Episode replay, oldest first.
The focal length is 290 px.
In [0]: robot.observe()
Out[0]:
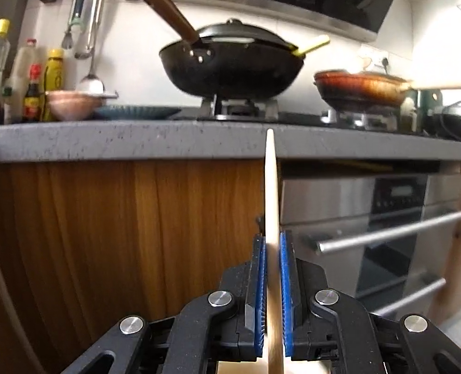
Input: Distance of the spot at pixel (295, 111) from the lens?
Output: ~103.6 cm
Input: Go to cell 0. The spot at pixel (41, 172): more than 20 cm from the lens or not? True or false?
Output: True
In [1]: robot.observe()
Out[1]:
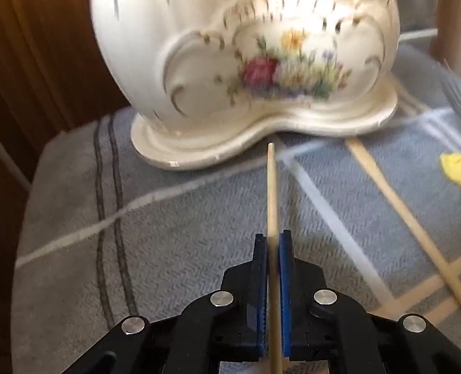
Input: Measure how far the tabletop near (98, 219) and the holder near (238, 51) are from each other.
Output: ~13.3 cm
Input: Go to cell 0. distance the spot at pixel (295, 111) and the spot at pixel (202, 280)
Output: ~79.6 cm
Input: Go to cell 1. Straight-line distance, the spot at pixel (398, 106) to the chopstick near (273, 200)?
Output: ~14.0 cm
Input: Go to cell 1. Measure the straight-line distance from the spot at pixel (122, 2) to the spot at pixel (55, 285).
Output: ~15.7 cm
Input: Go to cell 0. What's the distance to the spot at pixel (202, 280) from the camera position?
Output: ~43.6 cm
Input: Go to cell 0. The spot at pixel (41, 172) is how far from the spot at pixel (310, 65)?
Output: ~98.8 cm
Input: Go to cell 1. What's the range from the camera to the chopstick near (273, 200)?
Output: ~14.8 cm
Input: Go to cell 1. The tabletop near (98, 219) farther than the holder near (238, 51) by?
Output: ~5.4 cm
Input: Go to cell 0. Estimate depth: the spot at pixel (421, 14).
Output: ~102.3 cm
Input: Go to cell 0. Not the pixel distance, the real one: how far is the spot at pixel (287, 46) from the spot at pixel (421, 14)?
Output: ~111.2 cm
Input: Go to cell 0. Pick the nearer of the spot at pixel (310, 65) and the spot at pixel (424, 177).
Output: The spot at pixel (424, 177)
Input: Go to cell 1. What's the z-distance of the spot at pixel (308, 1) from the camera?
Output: ~10.7 cm
